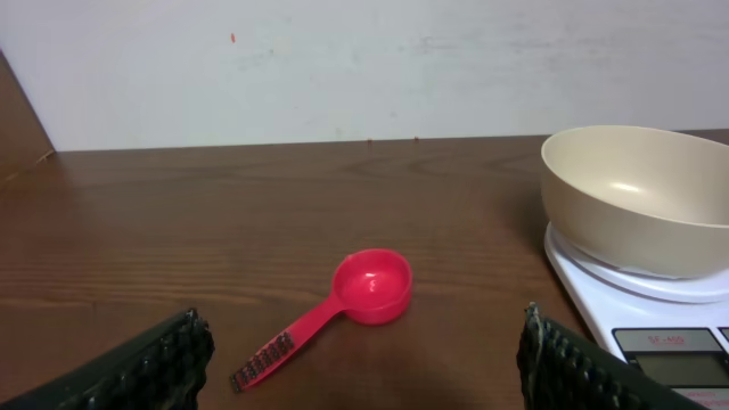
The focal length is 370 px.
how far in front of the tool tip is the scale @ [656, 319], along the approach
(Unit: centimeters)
approx. 12.7 cm

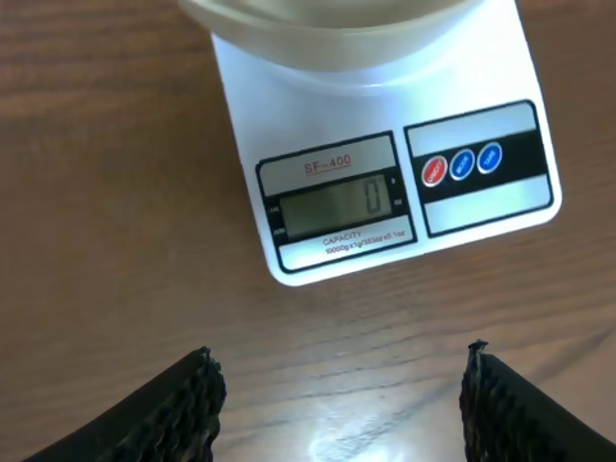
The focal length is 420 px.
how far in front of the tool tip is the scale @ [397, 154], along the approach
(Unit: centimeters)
approx. 12.6 cm

